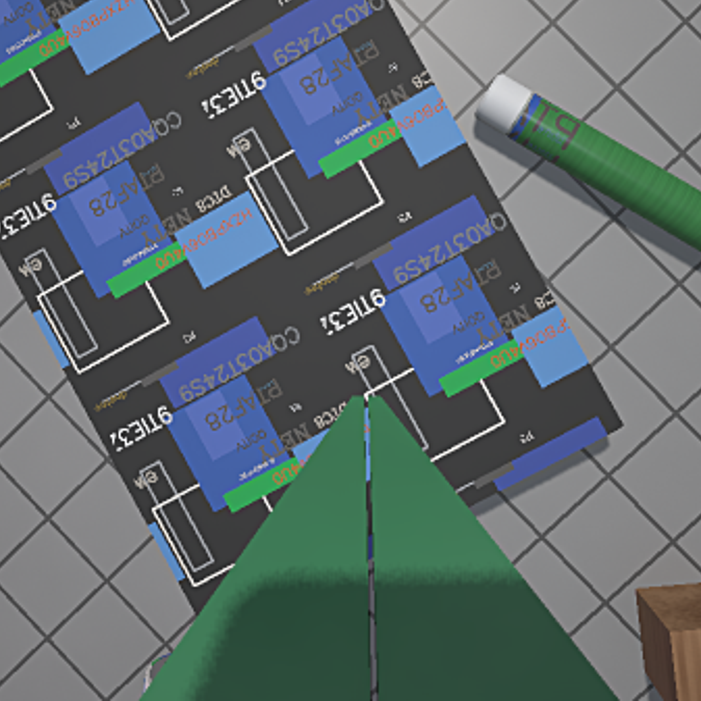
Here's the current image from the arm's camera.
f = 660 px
lateral delta fingertips to the book
I need it in centimeters. No need to be exact. Format: JSON Positive means left.
Answer: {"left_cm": 4}
lateral delta fingertips to pixel (x=84, y=36)
I need it in centimeters. No need to be exact. Format: JSON Count left as positive.
Answer: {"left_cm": 9}
lateral delta fingertips to the marker
I need it in centimeters. No need to be exact. Format: JSON Positive means left.
Answer: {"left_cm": -9}
